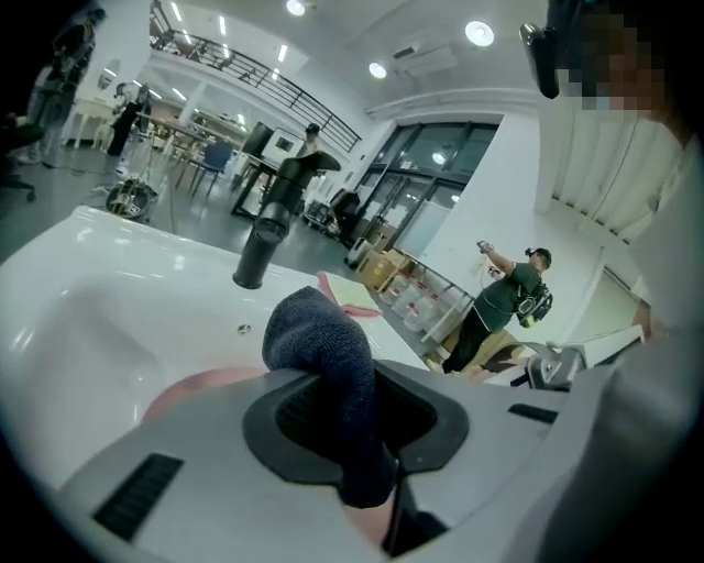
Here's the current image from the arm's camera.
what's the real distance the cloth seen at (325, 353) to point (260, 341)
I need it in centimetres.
15 centimetres
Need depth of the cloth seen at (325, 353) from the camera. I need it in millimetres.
92 millimetres
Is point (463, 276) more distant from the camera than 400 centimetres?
no
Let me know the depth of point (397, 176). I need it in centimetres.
413 centimetres
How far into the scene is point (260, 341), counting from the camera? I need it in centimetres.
20 centimetres
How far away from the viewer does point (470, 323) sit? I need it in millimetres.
1419 millimetres
